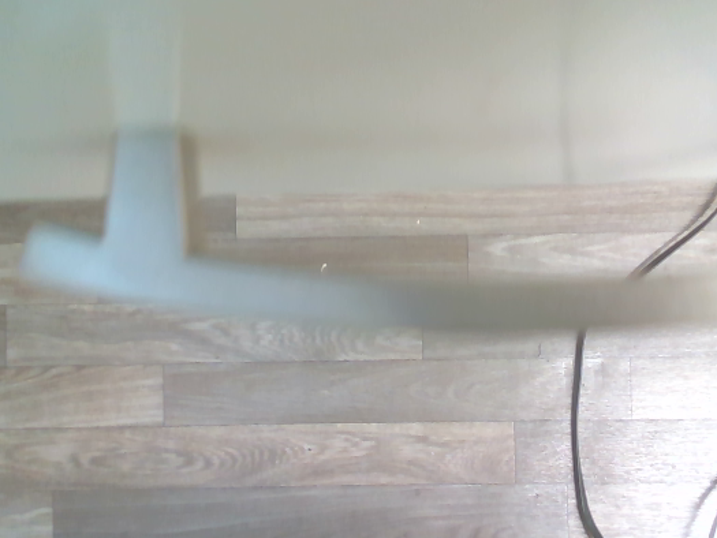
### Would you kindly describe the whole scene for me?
A blurry, pale bar with an upright part joined to it stretches across the view in front of a wood-look plank floor. A dark cable runs along the floor on the right, and a plain pale surface fills the top of the photo.

### Would the plank floor near (284, 496) be more than 600 mm from the camera in this shot?
yes

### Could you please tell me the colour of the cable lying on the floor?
Black or dark grey

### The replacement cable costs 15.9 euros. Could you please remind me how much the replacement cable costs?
The replacement cable costs 15.9 euros.

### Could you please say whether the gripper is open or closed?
I can't tell, because no gripper fingers or jaws can be clearly made out in this photo.

